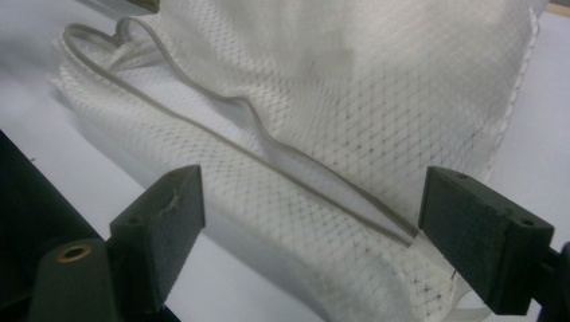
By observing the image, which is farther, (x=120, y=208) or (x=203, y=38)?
(x=203, y=38)

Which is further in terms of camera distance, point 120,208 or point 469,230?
point 120,208

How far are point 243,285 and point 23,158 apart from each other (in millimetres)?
199

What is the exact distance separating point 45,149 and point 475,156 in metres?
0.306

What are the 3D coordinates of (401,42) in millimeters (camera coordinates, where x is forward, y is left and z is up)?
(168, -67, 68)

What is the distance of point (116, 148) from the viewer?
0.748ft

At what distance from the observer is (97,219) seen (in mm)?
192

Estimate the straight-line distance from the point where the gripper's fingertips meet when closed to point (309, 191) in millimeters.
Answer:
76

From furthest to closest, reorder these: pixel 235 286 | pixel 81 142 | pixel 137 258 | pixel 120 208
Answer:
pixel 81 142 → pixel 120 208 → pixel 235 286 → pixel 137 258

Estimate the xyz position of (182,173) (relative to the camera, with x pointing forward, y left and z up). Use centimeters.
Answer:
(9.0, 3.1, -0.4)

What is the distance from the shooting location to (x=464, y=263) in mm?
80

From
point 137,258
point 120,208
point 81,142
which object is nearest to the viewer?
point 137,258

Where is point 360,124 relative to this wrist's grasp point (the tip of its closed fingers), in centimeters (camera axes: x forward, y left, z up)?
(5.8, -3.6, 2.8)

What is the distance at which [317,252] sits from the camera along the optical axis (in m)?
0.158

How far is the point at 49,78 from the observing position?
263 millimetres

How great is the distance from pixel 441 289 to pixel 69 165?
259mm

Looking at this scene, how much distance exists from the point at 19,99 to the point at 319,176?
27.9cm

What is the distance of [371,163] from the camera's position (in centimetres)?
16.8

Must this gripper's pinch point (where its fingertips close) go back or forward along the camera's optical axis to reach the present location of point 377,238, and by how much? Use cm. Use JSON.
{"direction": "forward", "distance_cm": 4.9}

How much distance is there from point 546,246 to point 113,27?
408mm

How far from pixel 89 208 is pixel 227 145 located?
0.102 metres

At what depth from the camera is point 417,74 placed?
165mm

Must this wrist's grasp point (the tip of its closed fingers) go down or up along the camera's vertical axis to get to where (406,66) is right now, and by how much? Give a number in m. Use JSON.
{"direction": "up", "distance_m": 0.060}

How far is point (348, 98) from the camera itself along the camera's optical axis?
0.570 feet

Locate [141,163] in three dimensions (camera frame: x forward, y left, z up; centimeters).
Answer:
(21.8, 10.7, -0.2)

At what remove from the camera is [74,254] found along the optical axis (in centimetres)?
6.1

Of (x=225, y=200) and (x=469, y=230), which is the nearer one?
(x=469, y=230)
